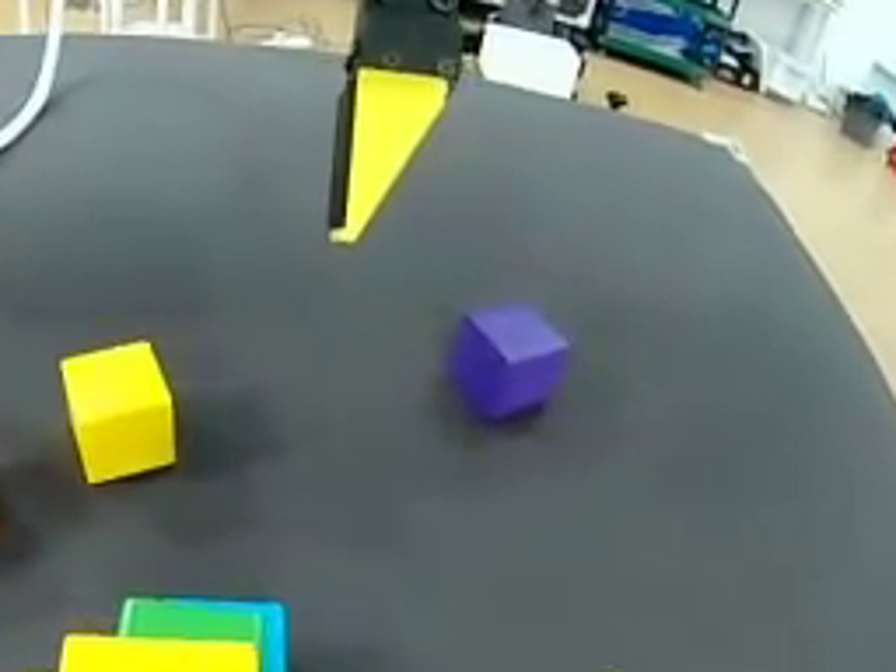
What's the actual width across the purple cube @ (x=509, y=365)? Give it in centimetres.
4.4 centimetres.
Judging from the image, how far is the purple cube @ (x=509, y=365) from the yellow cube @ (x=117, y=393)? Give it in centimetres.
13.4 centimetres.
What distance is the purple cube @ (x=509, y=365) from the camera at? Give it in centimetres.
25.8 centimetres.
what depth is the yellow cube @ (x=117, y=393) at
Give it in centimetres.
22.1 centimetres.
